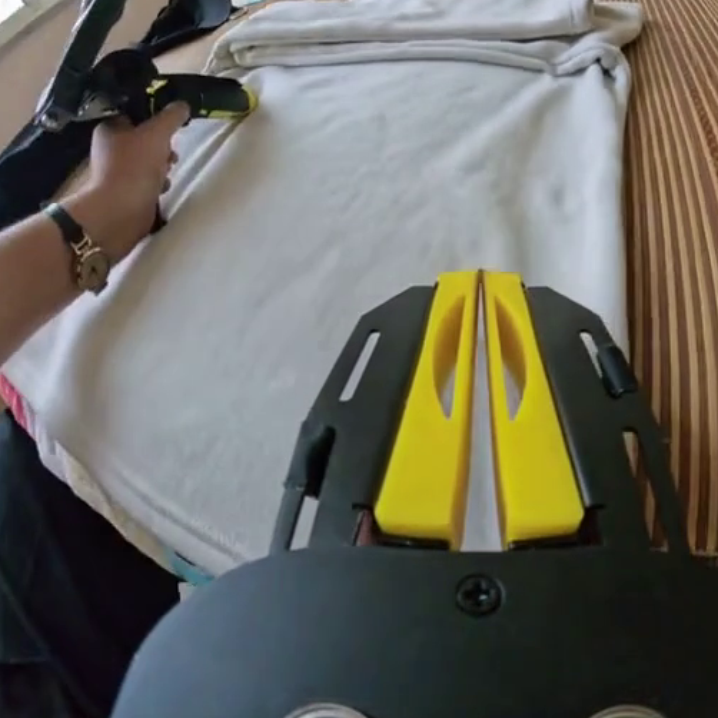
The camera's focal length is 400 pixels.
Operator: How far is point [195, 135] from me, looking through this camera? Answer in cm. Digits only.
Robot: 40.3
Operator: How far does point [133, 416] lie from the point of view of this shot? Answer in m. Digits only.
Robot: 0.257
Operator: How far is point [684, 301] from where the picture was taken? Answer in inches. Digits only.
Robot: 6.8
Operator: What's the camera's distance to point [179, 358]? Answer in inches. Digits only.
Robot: 10.3
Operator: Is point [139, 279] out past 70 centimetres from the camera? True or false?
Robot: False.
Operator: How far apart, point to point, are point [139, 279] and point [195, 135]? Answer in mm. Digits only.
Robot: 200
